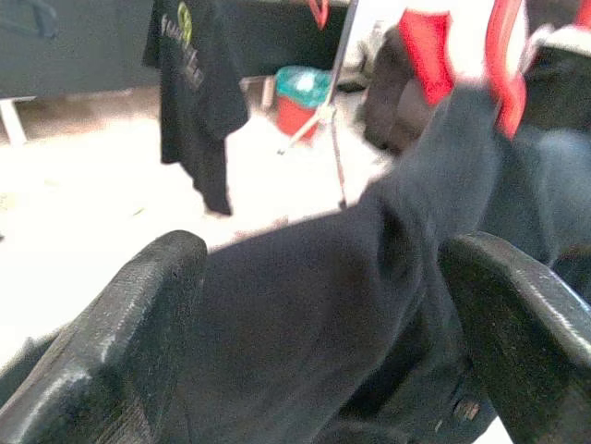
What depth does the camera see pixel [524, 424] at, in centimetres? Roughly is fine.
Roughly 7cm.
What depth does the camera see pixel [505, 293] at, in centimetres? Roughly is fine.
Roughly 7cm.
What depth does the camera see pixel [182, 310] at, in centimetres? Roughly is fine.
Roughly 8cm.
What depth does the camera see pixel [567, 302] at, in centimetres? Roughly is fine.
Roughly 6cm.
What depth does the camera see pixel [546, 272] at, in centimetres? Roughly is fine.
Roughly 7cm.
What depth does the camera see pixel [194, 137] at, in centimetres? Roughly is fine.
Roughly 91cm.
